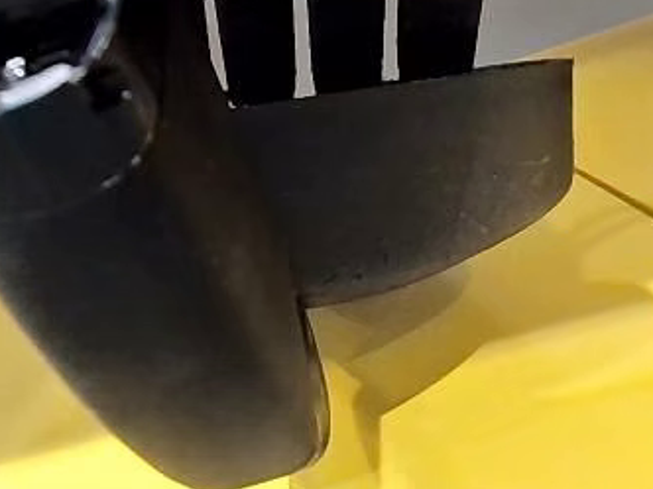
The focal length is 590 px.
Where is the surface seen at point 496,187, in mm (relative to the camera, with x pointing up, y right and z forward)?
(9, 25, 90)

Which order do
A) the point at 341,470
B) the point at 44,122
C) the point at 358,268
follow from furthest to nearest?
the point at 341,470, the point at 358,268, the point at 44,122

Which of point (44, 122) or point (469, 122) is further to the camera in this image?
point (469, 122)

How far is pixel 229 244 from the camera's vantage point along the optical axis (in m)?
0.063

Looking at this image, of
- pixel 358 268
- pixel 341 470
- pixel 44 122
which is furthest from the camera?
pixel 341 470

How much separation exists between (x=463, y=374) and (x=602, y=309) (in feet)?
0.114

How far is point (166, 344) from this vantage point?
62mm

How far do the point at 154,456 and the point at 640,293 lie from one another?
0.370ft

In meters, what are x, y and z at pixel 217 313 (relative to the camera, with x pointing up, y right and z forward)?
(-0.007, -0.012, 0.064)

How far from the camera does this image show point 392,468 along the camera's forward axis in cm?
11.7

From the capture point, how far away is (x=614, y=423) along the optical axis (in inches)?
4.39

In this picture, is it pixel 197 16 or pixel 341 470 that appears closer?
pixel 197 16

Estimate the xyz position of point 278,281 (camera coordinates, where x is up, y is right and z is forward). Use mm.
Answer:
(-4, -6, 72)

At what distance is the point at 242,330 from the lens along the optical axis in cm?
6.7

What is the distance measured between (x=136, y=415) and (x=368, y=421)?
0.231ft

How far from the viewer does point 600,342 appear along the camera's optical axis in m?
0.130

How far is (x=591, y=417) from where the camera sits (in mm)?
114

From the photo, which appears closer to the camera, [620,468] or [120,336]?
[120,336]

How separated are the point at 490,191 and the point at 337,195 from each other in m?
0.025

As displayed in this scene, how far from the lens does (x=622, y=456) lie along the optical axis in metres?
0.105

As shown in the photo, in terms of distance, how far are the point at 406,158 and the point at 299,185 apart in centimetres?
1.6

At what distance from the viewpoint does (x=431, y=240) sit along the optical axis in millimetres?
86

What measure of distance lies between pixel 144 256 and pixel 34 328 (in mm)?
15
